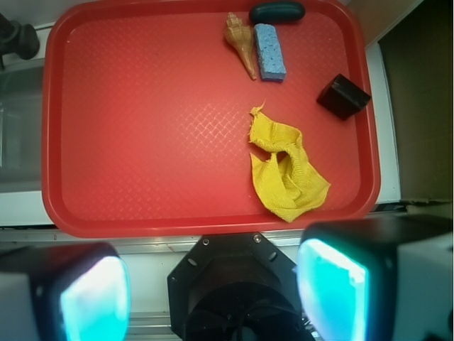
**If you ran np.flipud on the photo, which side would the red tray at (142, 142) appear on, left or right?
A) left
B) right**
A

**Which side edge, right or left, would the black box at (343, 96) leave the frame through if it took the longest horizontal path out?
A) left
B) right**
A

